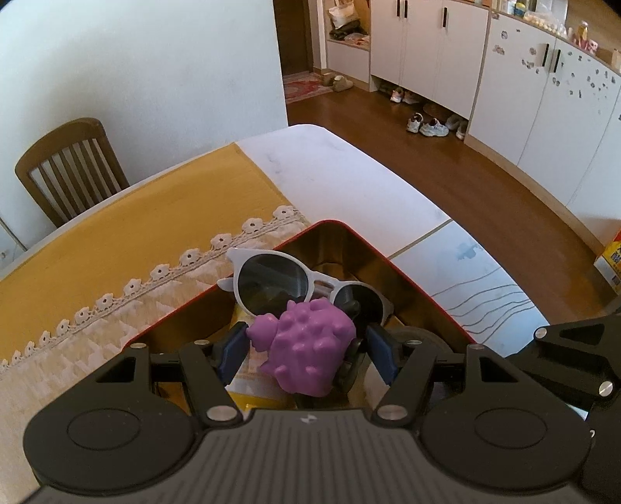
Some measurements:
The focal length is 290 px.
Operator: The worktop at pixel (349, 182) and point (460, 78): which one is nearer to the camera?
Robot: The worktop at pixel (349, 182), by the look of it.
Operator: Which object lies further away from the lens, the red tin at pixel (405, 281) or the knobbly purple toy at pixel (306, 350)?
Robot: The red tin is further.
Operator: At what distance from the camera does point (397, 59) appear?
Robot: It's 66.4 in away.
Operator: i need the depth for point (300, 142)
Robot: 14.9 in, roughly.
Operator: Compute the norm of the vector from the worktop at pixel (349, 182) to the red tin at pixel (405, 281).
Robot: Around 7.2 in, point to point.
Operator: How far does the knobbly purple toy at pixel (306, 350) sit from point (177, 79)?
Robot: Best guess: 40.2 in.
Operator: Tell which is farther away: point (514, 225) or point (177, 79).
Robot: That's point (514, 225).
